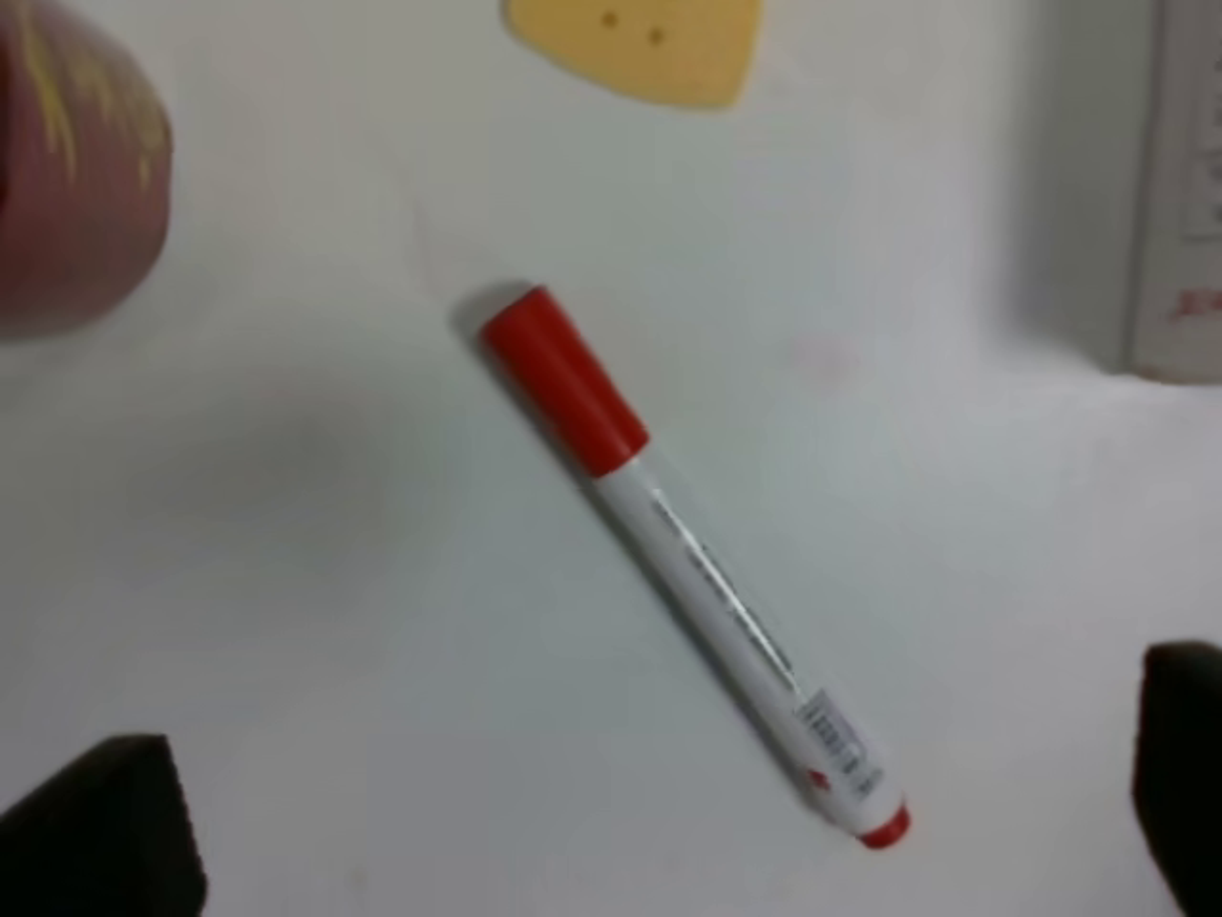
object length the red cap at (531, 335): 1.6 in.
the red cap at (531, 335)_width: 0.6 in.
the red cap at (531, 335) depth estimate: 9.4 in.
